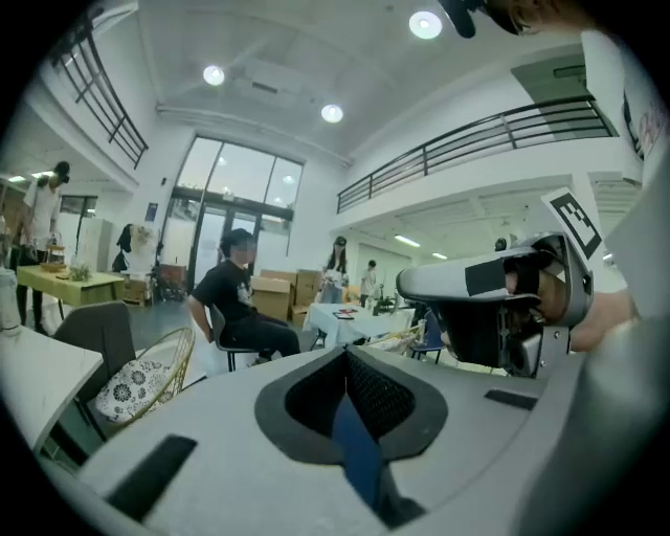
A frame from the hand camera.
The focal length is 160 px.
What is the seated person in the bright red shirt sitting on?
A chair, but the shirt is black, not red.
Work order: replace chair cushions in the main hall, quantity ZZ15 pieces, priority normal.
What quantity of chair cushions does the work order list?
ZZ15 pieces
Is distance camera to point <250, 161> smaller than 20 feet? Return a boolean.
True
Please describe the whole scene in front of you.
You are in a spacious white hall with round ceiling lights, tall glass doors and upper levels edged by dark railings. Several people are around the room, one of them seated, among cloth-covered tables, chairs and stacked cardboard boxes. Close to the camera are a pale surface with a dark-rimmed opening and a device with a black-and-white marker on it.
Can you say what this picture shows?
It shows a wide fisheye view of a bright, high-ceilinged room with people, tables, chairs and cardboard boxes, with gripper hardware in the foreground.
